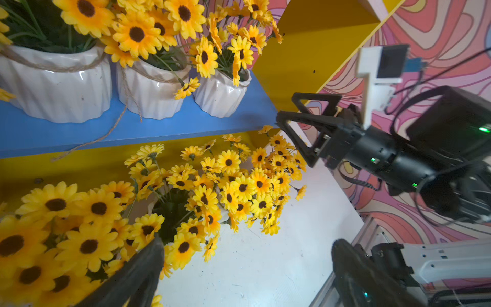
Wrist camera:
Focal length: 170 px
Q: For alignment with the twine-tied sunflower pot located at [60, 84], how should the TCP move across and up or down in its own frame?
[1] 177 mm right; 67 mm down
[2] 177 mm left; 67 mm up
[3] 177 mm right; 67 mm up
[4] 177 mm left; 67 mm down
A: 2
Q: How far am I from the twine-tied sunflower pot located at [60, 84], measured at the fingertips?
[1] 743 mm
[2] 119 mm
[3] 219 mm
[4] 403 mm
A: 3
